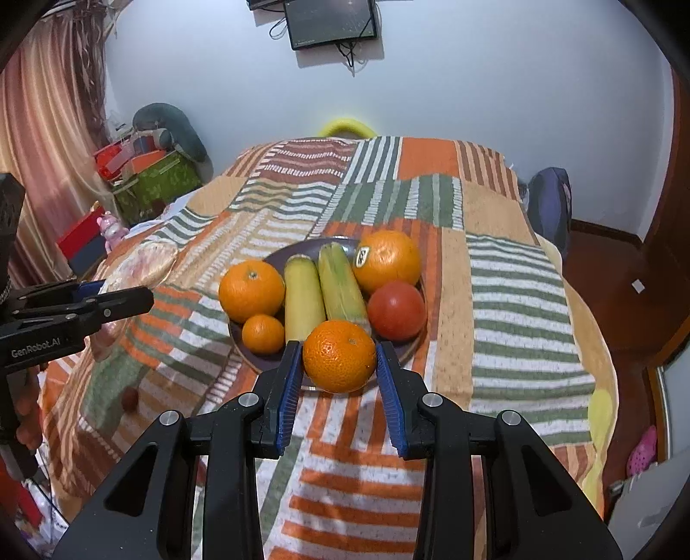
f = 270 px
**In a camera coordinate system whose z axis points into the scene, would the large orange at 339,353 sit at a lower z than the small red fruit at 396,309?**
Yes

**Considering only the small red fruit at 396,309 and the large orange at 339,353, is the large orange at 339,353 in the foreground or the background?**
The foreground

